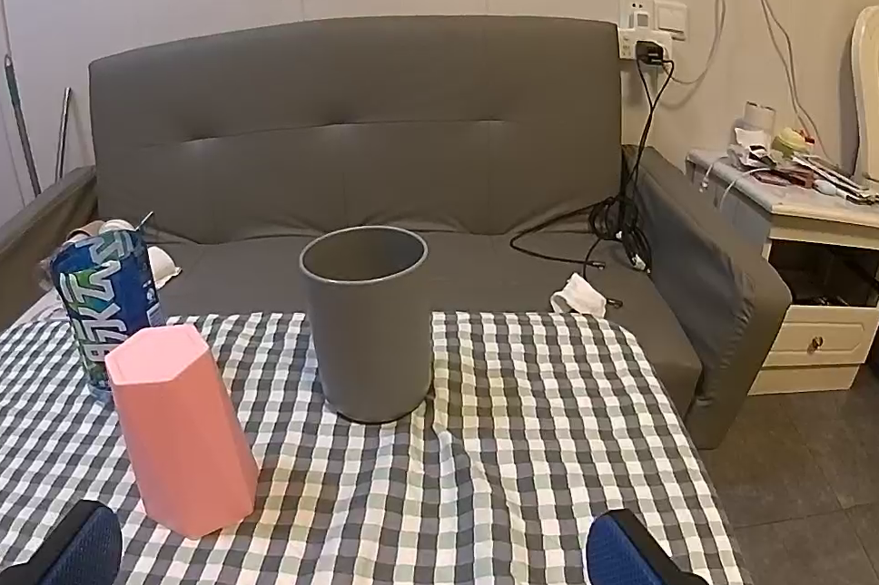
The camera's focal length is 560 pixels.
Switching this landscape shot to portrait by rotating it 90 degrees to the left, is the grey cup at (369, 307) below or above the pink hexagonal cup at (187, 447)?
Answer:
Above
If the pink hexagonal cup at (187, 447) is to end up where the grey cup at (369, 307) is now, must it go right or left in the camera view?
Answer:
Right
